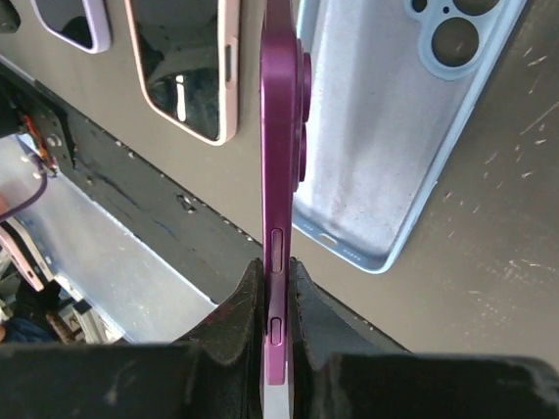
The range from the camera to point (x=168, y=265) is 394 mm.
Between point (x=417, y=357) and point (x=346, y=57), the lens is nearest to point (x=417, y=357).
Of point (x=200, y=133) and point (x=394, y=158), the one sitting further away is point (x=200, y=133).
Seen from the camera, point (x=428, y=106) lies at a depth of 151 mm.
